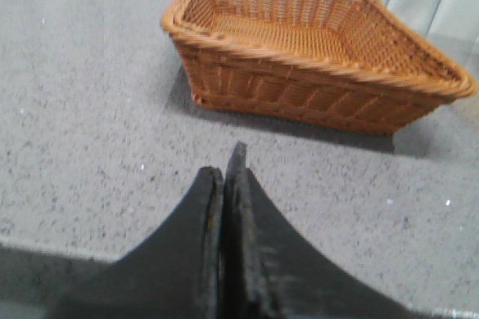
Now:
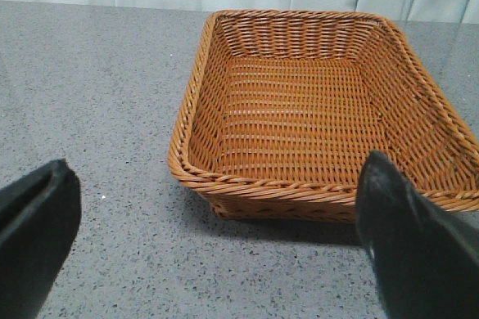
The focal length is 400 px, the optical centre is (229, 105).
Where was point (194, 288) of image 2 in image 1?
[172, 147]
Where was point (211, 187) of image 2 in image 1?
[201, 40]
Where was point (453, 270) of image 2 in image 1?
on the gripper
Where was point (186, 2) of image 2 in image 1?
out of view
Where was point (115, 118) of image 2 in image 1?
[97, 32]
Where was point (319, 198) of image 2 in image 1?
[309, 65]
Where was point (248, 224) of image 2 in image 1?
[229, 115]
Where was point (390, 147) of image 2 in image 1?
hidden
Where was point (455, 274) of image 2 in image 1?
on the gripper
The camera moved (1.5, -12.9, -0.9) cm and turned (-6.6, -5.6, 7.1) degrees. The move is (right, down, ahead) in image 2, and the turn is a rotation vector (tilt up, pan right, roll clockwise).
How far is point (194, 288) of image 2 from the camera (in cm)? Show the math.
Match in image 1: (172, 147)
Lens distortion: small
Without the rotation = (172, 147) rotated by (6.6, 5.6, -7.1) degrees = (214, 105)
Shift in y = 105 - 288 = -183 px
Pixels from centre = 105 - 105 = 0 px
Depth = (focal length * move down - pixels from centre * move ahead) / shift = (400 * (-12.9) - 0 * (-0.9)) / (-183) = (-5160 - 0) / (-183) = -5160 / (-183) = 28.2 cm
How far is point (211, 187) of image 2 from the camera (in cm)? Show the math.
Match in image 1: (201, 40)
Lens distortion: small
Without the rotation = (201, 40) rotated by (6.6, 5.6, -7.1) degrees = (229, -6)
Shift in y = -6 - 187 = -193 px
Pixels from centre = -6 - 105 = -111 px
Depth = (focal length * move down - pixels from centre * move ahead) / shift = (400 * (-12.9) - (-111) * (-0.9)) / (-193) = (-5160 - 99.9) / (-193) = -5259.9 / (-193) = 27.3 cm
